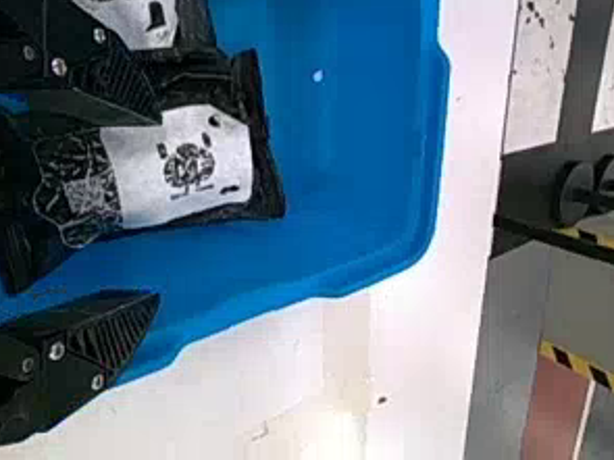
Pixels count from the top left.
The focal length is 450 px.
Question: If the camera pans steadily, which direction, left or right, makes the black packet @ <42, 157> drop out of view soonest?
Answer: right

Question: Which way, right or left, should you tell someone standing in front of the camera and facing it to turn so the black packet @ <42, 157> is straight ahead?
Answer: right

